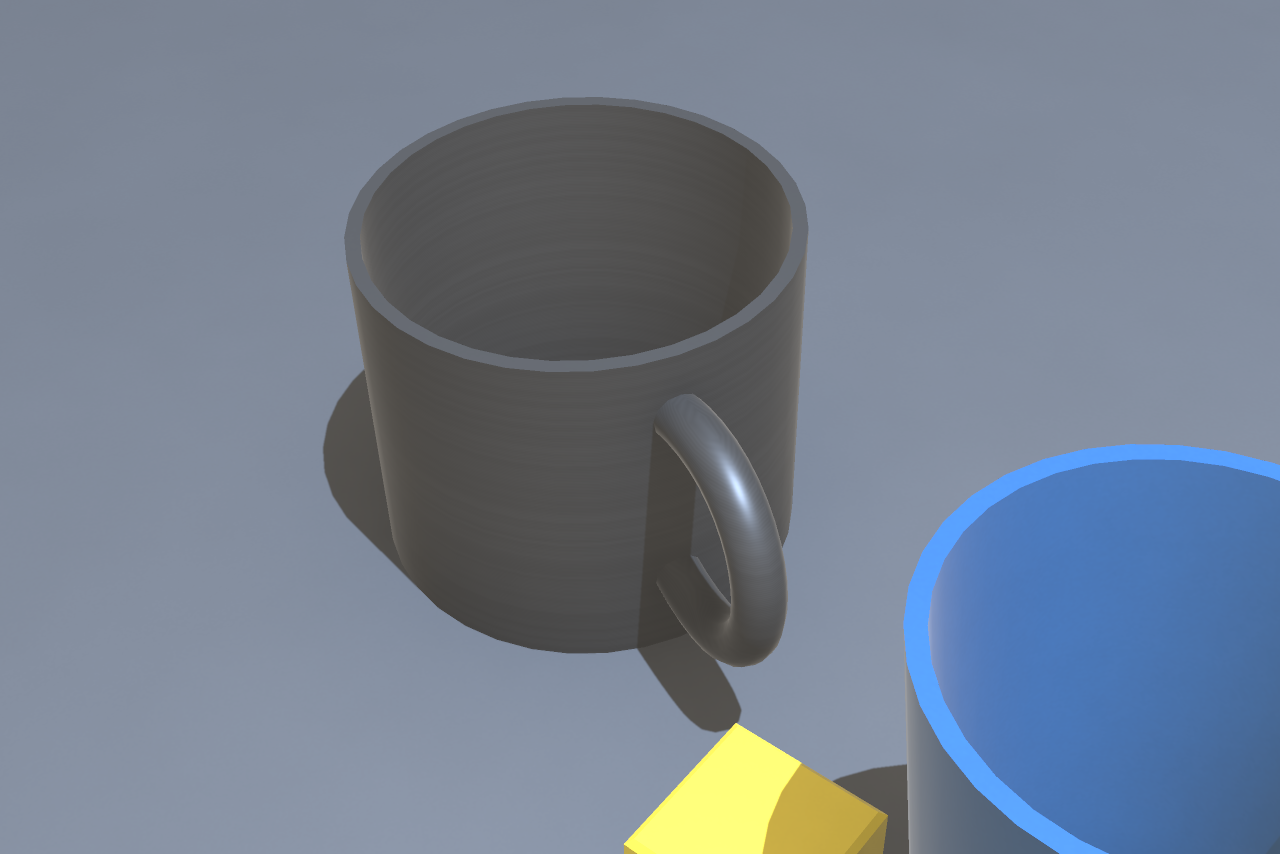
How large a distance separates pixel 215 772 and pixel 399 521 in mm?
62

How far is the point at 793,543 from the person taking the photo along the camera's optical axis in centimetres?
37.0

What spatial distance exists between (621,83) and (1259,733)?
1.023ft

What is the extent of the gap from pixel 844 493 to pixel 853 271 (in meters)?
0.08

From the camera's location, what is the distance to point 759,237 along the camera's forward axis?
357 millimetres

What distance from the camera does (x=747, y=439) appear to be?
1.074 ft

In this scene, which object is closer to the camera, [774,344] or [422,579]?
[774,344]

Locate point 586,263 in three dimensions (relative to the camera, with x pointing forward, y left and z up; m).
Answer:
(0.389, 0.012, 0.037)

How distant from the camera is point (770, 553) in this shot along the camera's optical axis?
292 millimetres

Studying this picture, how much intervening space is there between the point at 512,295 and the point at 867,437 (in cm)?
8.8

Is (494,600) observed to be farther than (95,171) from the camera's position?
No

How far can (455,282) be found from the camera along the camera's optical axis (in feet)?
1.24

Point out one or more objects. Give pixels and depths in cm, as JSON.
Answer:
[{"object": "mug", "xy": [587, 448], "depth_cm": 31.0}]

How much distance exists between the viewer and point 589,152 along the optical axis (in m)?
0.37

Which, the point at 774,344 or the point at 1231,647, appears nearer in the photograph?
the point at 1231,647

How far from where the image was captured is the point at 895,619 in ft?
1.16

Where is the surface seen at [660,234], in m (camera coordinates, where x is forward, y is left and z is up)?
(0.379, -0.005, 0.043)

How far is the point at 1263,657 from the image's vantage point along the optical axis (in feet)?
0.81
